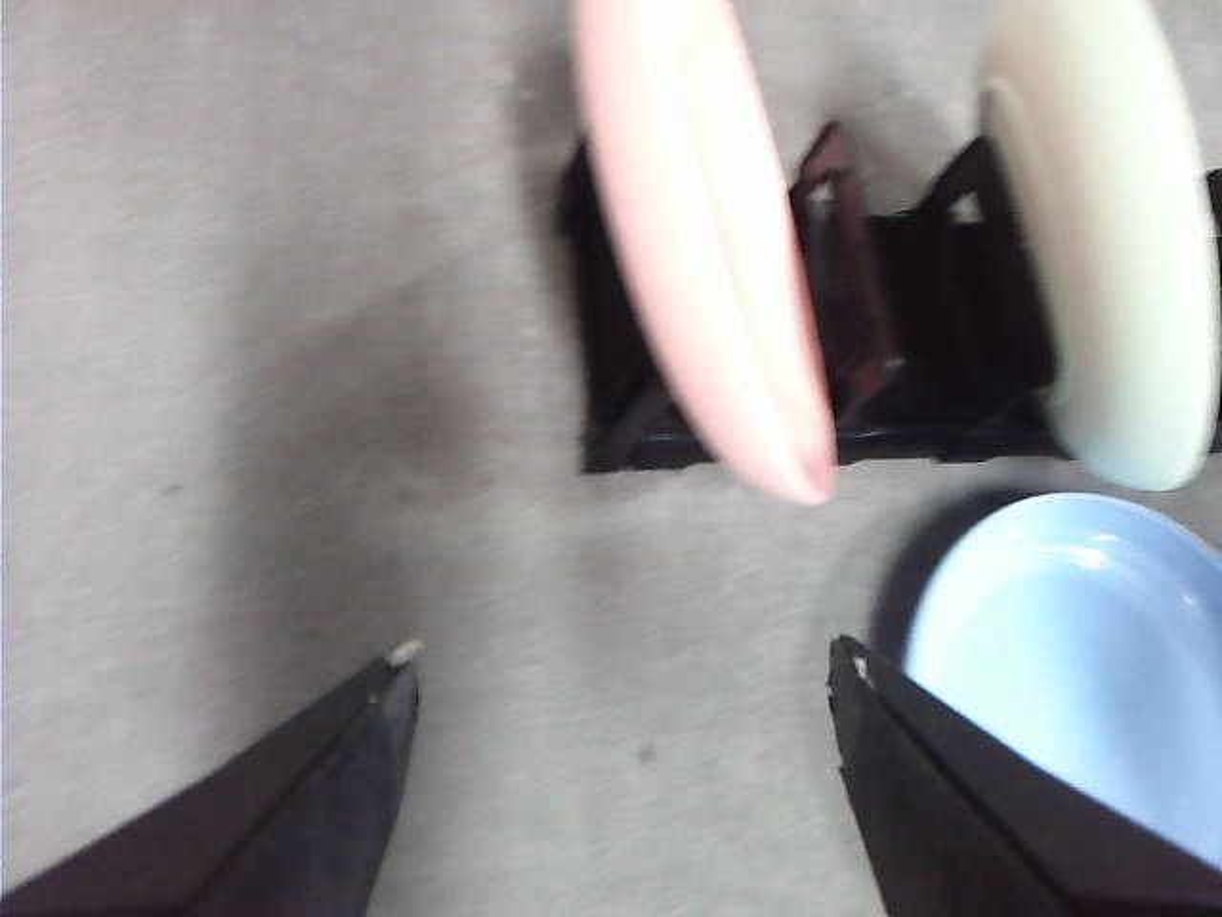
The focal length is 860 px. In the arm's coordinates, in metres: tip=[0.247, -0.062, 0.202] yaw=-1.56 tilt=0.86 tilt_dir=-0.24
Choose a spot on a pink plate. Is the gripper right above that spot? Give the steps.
Pink plate: at (707, 251)
Spot straight below the gripper: (472, 795)
Gap right in the image ≈ 0.029 m
Gap up in the image ≈ 0.107 m
Image right, in the arm's axes = (cos(yaw), sin(yaw)) = (cos(-1.56), sin(-1.56)) = (0.011, -1.000)
Image up, in the arm's axes = (-sin(yaw), cos(yaw)) = (1.000, 0.011)
Move = gap right × image right + gap up × image up = 0.029 × (0.011, -1.000) + 0.107 × (1.000, 0.011) = (0.107, -0.028) m
New position = tip + move = (0.247, -0.062) + (0.107, -0.028) = (0.354, -0.090) m
Distance to move = √(0.107² + (-0.028)²) = 0.111 m
Lined up (within 0.02 m)? 0.111 ≥ 0.02, so no
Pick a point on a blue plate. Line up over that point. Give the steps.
Blue plate: at (1089, 652)
Spot straight below the gripper: (472, 795)
Gap right in the image ≈ 0.250 m
Gap up in the image ≈ 0.060 m
Image right, in the arm's axes = (cos(yaw), sin(yaw)) = (cos(-1.56), sin(-1.56)) = (0.011, -1.000)
Image up, in the arm's axes = (-sin(yaw), cos(yaw)) = (1.000, 0.011)
Move = gap right × image right + gap up × image up = 0.250 × (0.011, -1.000) + 0.060 × (1.000, 0.011) = (0.063, -0.249) m
New position = tip + move = (0.247, -0.062) + (0.063, -0.249) = (0.310, -0.311) m
Distance to move = √(0.063² + (-0.249)²) = 0.257 m
Lined up to begin with (within 0.02 m)? 0.257 ≥ 0.02, so no
